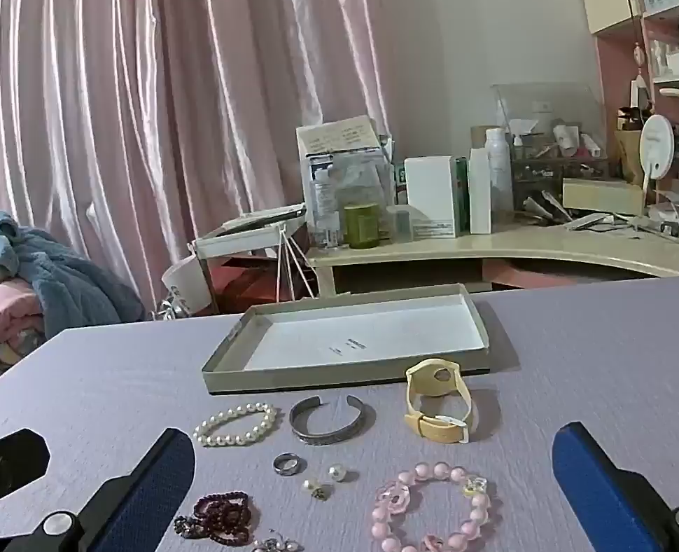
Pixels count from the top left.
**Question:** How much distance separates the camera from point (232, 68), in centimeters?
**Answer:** approx. 111 cm

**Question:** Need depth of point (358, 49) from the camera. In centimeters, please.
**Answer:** approx. 111 cm

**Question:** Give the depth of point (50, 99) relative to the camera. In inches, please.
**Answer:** approx. 47 in

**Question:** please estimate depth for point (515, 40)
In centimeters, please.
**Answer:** approx. 109 cm

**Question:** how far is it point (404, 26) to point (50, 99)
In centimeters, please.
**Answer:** approx. 123 cm

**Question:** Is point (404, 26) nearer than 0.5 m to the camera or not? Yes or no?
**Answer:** no

